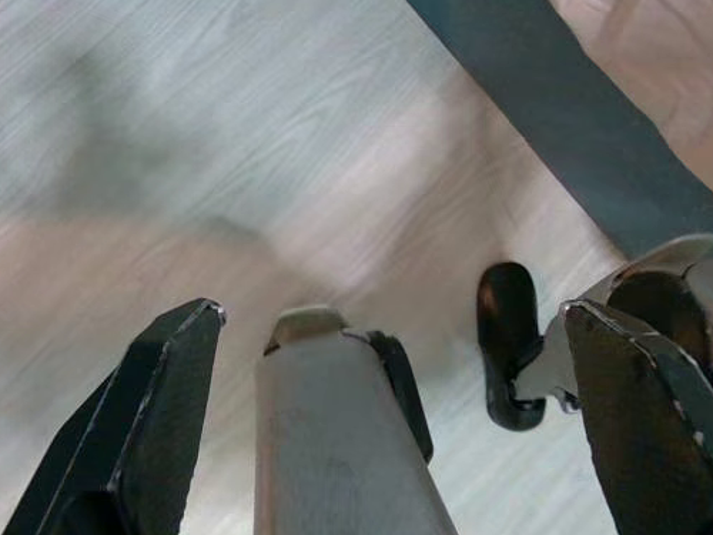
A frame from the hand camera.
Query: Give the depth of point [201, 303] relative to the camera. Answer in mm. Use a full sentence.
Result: The z-distance from the camera to point [201, 303] is 102 mm.
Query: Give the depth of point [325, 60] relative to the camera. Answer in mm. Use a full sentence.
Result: The z-distance from the camera to point [325, 60] is 632 mm.
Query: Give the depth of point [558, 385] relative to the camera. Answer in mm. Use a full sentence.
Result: The z-distance from the camera to point [558, 385] is 497 mm.
